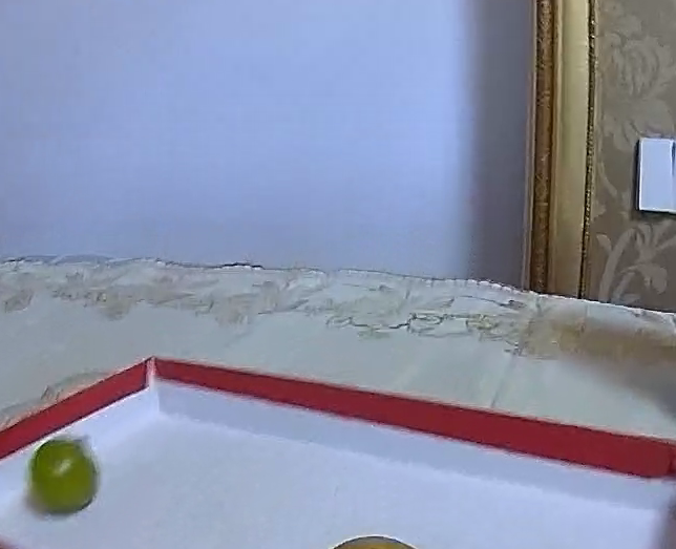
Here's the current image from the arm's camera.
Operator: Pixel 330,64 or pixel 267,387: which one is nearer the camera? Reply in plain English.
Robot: The closer one is pixel 267,387.
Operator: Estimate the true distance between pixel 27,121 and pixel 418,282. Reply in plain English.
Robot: It comes to 73.8 cm.
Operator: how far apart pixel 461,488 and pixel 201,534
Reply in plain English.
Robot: Roughly 12.4 cm in a straight line.
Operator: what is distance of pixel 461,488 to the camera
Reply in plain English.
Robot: Depth: 35.8 cm.
